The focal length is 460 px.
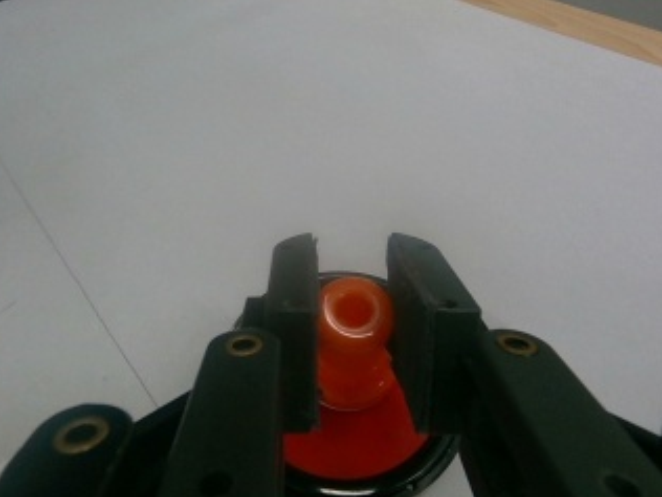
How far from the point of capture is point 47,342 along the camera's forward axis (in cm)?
14.2

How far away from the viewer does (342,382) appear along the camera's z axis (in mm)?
96

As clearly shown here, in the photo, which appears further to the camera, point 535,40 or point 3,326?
point 535,40

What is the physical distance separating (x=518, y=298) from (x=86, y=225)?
16.3 centimetres

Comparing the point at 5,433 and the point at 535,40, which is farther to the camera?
the point at 535,40

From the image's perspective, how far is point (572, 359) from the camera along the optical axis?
14.0cm

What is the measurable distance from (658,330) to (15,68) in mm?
338

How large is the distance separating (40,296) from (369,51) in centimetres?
21.5

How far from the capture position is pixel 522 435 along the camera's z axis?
0.05 m

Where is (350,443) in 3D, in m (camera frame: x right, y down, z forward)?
(0.004, 0.040, 0.093)

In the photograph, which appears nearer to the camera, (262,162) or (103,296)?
(103,296)

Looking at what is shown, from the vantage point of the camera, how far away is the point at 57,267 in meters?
0.16

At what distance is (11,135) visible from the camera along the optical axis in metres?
0.22

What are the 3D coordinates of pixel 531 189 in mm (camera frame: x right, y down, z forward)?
(82, -24, 190)

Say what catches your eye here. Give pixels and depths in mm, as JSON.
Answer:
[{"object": "orange spout", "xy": [352, 317], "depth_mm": 93}]

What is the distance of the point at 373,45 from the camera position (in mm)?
274

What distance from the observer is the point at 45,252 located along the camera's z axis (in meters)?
0.17

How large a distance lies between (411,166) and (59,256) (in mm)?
146
